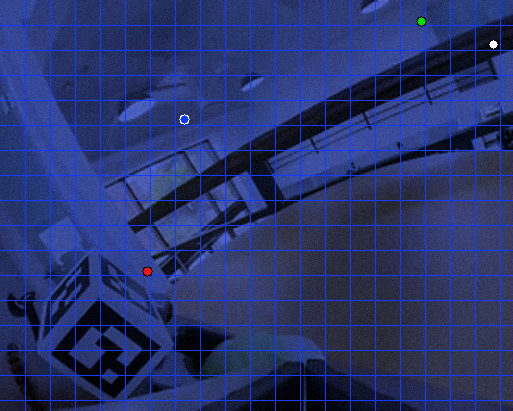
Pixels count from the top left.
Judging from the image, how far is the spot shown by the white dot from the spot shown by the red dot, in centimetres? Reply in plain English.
Somewhere around 150.2 cm.
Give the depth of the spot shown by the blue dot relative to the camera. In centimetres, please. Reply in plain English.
The camera is 557.2 cm from the spot shown by the blue dot.
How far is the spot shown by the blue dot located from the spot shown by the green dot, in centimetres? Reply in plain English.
It comes to 534.7 cm.
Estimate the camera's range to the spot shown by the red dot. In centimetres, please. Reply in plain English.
Somewhere near 128.4 cm.
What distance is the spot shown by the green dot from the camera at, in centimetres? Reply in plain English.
The depth is 467.7 cm.
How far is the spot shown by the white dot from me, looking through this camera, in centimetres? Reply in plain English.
It's 46.1 cm away.
